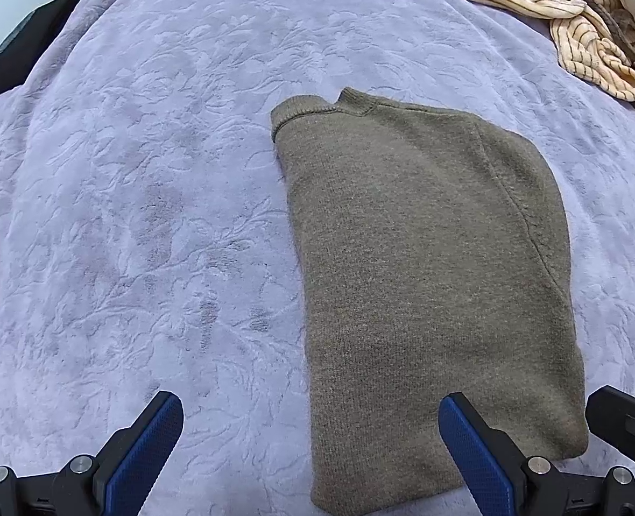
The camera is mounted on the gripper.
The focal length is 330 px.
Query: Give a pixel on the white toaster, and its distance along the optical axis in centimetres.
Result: I'd need a view that shows the white toaster, and this one doesn't.
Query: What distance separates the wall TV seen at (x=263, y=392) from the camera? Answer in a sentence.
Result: I don't see the wall TV anywhere in the frame.
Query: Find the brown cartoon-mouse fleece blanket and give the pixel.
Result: I can't spot any brown cartoon-mouse fleece blanket.
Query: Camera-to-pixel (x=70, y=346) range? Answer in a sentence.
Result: Relative to the camera, pixel (x=70, y=346) sits at a depth of 22.0 cm.
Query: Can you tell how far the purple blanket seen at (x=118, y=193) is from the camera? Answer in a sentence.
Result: Relative to the camera, the purple blanket seen at (x=118, y=193) sits at a depth of 25.6 cm.
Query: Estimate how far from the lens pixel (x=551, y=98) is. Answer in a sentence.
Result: The photo places pixel (x=551, y=98) at a depth of 29.5 cm.
